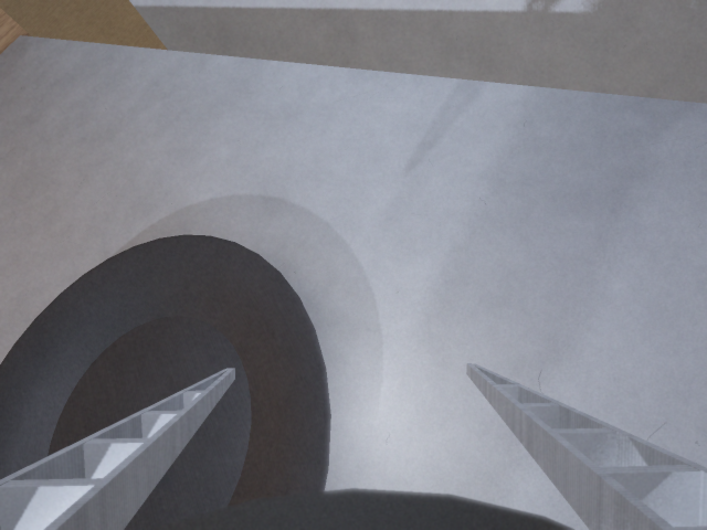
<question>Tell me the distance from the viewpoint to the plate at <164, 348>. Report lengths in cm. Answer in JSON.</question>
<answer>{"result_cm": 22.6}</answer>
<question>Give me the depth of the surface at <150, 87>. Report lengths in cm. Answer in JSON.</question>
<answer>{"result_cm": 37.7}</answer>
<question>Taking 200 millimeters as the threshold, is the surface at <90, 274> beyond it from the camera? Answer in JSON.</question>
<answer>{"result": true}</answer>
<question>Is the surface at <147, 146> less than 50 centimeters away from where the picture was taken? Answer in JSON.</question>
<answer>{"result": true}</answer>
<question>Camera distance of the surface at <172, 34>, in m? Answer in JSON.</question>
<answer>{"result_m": 0.719}</answer>
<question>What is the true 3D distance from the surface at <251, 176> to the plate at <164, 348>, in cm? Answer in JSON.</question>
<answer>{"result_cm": 14.0}</answer>
